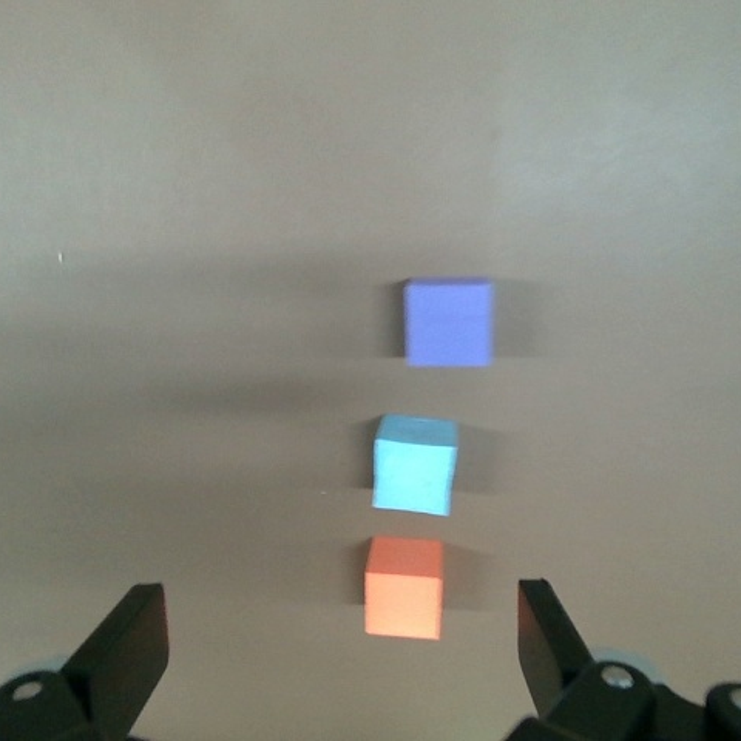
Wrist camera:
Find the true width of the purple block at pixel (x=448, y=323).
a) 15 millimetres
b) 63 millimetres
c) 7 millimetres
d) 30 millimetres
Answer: b)
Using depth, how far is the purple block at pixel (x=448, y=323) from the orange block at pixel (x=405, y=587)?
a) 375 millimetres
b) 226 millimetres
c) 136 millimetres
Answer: b)
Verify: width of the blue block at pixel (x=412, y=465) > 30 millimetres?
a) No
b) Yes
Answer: b)
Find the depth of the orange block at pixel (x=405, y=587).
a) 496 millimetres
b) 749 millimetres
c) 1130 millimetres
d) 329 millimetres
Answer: a)
